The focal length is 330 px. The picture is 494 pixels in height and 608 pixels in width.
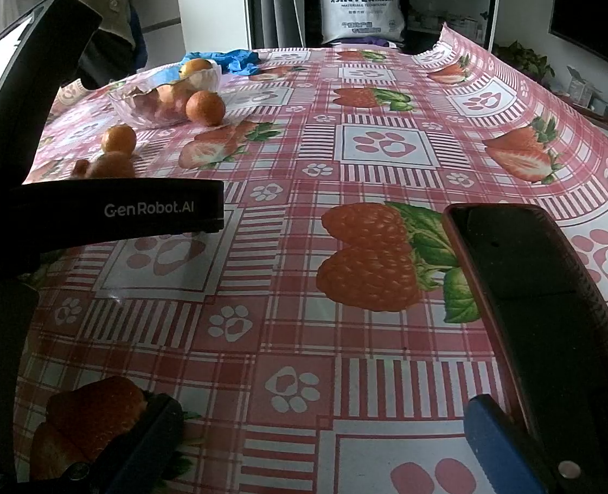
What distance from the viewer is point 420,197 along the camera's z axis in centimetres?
19.9

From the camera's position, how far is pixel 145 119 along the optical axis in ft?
0.982

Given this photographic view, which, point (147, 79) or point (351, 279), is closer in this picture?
point (351, 279)

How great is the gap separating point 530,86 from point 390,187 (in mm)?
202

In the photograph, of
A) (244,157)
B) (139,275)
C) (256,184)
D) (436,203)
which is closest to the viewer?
(139,275)

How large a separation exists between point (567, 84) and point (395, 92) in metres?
2.130

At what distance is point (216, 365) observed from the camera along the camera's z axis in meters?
0.123

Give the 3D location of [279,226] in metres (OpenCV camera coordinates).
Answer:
(-0.013, -0.011, 0.181)

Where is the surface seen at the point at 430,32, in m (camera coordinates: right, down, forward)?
(0.585, -1.091, 1.317)

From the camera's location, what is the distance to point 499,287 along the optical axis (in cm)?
13.1

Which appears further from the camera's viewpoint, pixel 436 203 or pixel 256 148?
pixel 256 148

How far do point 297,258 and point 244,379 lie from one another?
0.215 ft

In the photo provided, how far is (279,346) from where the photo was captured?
0.419ft

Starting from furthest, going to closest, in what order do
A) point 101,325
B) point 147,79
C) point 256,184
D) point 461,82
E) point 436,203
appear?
point 461,82 > point 147,79 > point 256,184 > point 436,203 > point 101,325

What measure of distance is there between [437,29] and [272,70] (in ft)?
4.533

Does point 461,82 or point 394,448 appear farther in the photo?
point 461,82

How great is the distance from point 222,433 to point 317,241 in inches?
4.05

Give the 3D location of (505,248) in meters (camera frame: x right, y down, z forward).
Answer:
(0.102, -0.003, 0.148)

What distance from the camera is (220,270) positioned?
0.160 metres

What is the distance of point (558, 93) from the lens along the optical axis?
1519mm

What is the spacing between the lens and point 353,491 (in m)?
0.085

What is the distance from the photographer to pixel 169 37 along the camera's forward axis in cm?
113.3

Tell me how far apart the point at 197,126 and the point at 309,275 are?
0.232m
